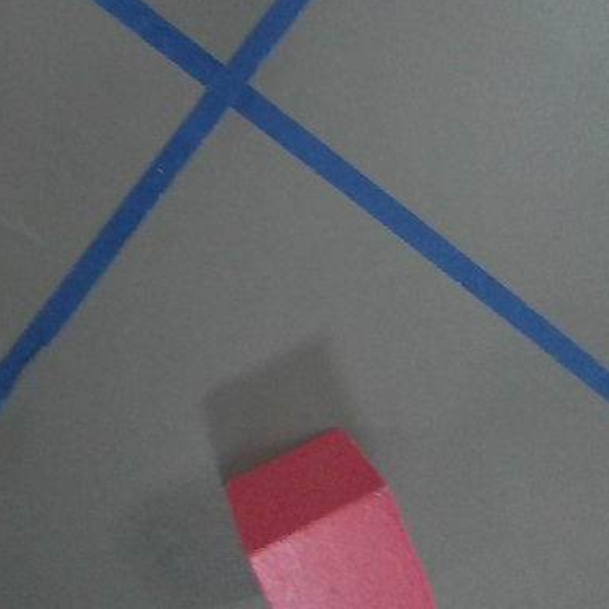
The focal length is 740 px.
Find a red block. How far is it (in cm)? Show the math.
Location: (318, 520)
Edges: (255, 571), (399, 512)
Size in pixels = √((399 − 255)² + (571 − 512)²) = 156 px
Actual size ≈ 5.0 cm
Depth = focal length × actual size ÷ size in pixels = 740 × 5.0 ÷ 156 = 23.7 cm
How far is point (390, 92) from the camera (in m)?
0.27
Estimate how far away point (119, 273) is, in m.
0.26
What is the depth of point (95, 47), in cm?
24.9
